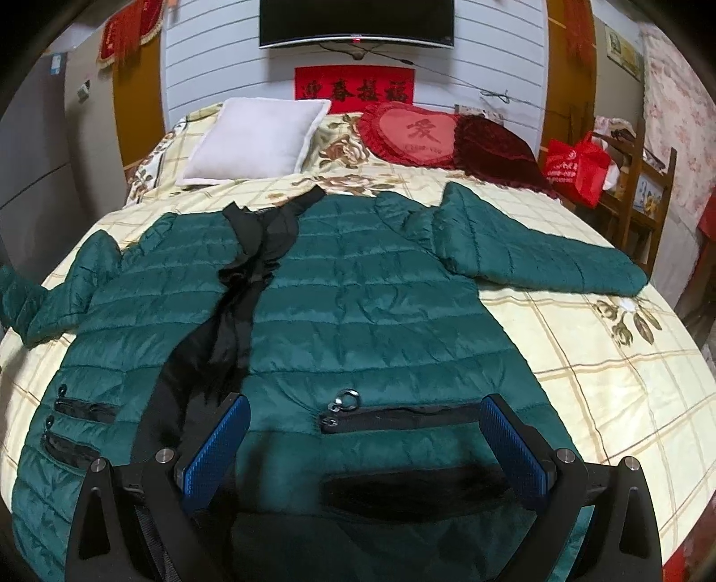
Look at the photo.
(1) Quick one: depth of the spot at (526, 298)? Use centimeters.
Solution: approximately 26.9 cm
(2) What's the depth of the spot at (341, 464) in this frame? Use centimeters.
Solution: approximately 12.8 cm
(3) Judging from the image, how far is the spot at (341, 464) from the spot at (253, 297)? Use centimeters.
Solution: approximately 15.8 cm
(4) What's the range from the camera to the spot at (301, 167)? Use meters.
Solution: approximately 0.748 m
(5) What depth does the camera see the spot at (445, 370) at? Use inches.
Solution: approximately 6.9 in
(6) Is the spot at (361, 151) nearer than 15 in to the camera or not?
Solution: no
